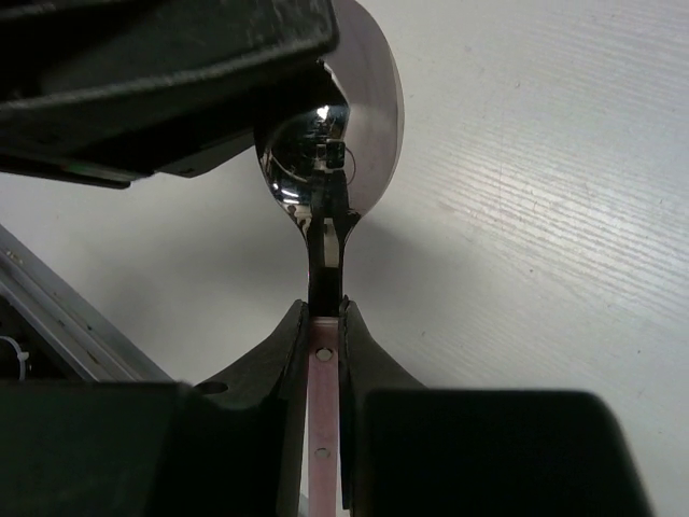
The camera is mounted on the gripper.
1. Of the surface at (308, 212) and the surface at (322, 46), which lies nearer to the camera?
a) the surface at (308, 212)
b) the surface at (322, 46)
b) the surface at (322, 46)
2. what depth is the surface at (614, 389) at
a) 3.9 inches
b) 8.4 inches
b) 8.4 inches
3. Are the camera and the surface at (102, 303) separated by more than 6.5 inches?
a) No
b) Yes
b) Yes
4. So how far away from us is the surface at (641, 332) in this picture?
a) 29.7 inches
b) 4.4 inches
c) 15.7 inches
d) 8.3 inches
d) 8.3 inches
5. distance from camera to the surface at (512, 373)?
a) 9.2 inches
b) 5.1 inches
a) 9.2 inches
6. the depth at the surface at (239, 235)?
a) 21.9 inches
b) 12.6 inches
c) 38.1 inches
b) 12.6 inches
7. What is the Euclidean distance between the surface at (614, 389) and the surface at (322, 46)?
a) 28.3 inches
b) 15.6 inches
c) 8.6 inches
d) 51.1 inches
c) 8.6 inches
